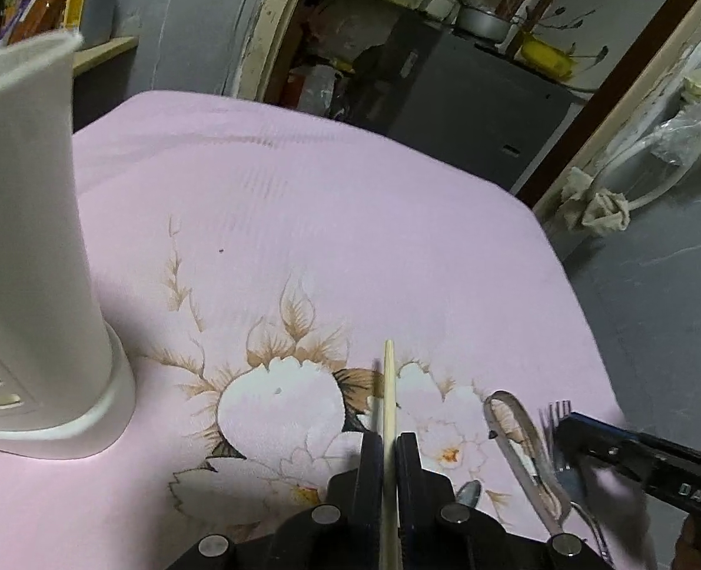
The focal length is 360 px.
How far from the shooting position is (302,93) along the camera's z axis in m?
1.356

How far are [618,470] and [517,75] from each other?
105.3 centimetres

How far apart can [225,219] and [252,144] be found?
0.273ft

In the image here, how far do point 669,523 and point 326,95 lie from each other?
173.8cm

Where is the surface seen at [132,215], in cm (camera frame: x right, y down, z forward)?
(-12.1, -4.4, 17.5)

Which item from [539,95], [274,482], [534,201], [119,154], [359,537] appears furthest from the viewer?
[539,95]

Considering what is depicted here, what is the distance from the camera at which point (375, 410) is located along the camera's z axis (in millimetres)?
151

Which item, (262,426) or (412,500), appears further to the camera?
(262,426)

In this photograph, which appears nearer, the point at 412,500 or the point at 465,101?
the point at 412,500

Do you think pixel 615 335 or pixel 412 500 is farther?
pixel 615 335

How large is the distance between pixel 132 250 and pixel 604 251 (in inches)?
35.51

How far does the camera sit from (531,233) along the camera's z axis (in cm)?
35.1

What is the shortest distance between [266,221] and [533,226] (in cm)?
29.6

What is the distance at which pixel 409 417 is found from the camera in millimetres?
157

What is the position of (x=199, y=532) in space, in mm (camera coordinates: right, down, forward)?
(-57, 83, 98)

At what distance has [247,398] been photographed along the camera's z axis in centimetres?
13.8

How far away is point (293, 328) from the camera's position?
16.9 cm

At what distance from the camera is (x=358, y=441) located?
13.9cm

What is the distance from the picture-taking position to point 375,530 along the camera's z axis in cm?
6.7

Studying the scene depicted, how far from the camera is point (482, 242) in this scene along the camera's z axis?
288mm

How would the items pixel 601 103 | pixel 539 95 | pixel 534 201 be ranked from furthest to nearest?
pixel 539 95 → pixel 534 201 → pixel 601 103

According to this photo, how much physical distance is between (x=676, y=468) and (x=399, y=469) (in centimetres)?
13.7

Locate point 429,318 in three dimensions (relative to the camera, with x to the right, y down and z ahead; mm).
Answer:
(46, 19, 205)
